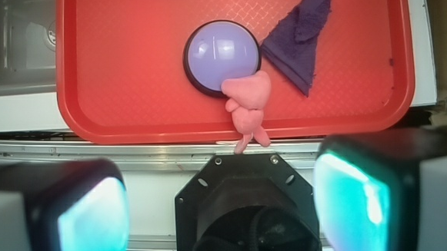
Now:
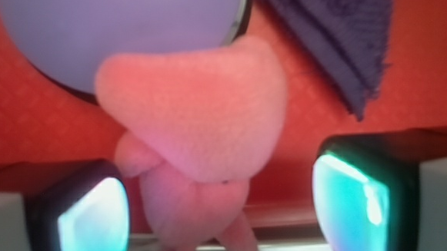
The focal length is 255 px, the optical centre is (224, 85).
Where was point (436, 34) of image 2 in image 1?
[346, 59]
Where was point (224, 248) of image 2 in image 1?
[258, 144]
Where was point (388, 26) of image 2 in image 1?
[314, 60]
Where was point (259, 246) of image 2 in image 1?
[271, 144]
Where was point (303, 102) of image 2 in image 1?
[285, 92]
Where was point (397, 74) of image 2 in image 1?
[327, 78]
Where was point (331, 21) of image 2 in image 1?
[290, 62]
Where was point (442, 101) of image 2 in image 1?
[354, 88]
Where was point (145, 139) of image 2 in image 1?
[235, 98]
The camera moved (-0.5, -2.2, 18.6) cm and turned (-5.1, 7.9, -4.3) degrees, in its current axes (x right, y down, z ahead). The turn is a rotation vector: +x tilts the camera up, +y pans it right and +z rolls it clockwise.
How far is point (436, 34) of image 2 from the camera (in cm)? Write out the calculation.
In image 1: (346, 59)
Lens distortion: too large to triangulate
Depth ≈ 12.3 cm
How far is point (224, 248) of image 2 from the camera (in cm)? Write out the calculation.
In image 1: (258, 144)
Lens distortion: too large to triangulate
Depth ≈ 9.5 cm
